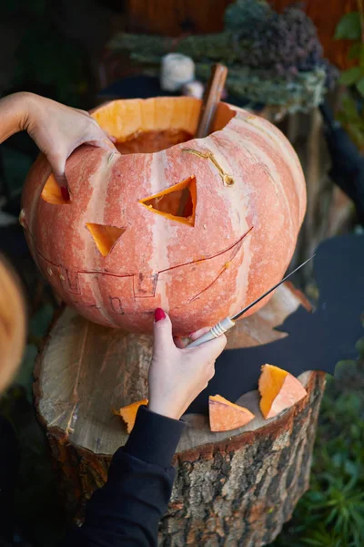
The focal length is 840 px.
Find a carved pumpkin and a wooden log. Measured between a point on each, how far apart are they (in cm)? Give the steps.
Carved pumpkin: pixel (167, 215), depth ~ 101.9 cm
Wooden log: pixel (204, 459), depth ~ 106.2 cm
Gap in the image plane ~ 30.6 cm
Depth gap = 106.2 - 101.9 = 4.3 cm
Straight-line distance = sqrt(gap in the image plane**2 + depth gap**2) = sqrt(30.6**2 + 4.3**2) = 30.9 cm
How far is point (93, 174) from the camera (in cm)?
103.3
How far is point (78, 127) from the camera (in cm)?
105.0
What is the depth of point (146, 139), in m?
1.21
